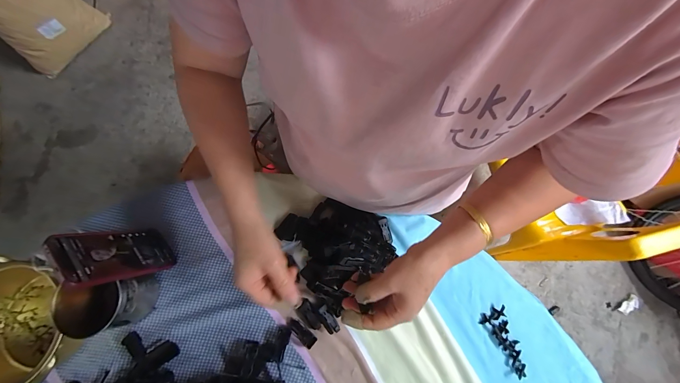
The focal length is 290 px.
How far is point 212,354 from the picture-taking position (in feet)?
1.490

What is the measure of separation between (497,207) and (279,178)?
351 millimetres

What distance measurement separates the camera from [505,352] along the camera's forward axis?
0.448 m

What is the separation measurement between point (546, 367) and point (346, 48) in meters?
0.542

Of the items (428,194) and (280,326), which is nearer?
(428,194)

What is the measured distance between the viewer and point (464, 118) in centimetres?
19.8

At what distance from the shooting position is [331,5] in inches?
7.39

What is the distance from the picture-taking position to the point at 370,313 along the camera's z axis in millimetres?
330

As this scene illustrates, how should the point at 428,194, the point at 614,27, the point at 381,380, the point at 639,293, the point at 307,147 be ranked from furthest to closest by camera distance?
1. the point at 639,293
2. the point at 381,380
3. the point at 428,194
4. the point at 307,147
5. the point at 614,27

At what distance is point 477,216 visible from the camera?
0.310m

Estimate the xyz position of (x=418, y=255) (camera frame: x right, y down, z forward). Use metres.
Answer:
(0.082, 0.066, 0.300)

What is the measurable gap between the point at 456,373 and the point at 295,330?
253 mm

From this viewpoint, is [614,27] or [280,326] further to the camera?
[280,326]

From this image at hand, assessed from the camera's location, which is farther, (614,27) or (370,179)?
(370,179)

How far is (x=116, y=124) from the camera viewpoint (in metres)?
1.493

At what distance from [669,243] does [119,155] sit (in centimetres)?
204.2

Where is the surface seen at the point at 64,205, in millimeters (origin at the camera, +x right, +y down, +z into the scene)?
(-1311, 69, 1374)

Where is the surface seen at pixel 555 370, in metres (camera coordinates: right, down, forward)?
(0.331, 0.276, 0.444)

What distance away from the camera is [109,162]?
1414 millimetres

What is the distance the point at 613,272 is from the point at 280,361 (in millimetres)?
1596

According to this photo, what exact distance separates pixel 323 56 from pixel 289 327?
0.405 metres

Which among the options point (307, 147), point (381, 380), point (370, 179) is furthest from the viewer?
point (381, 380)

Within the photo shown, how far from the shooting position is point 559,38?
0.151 meters
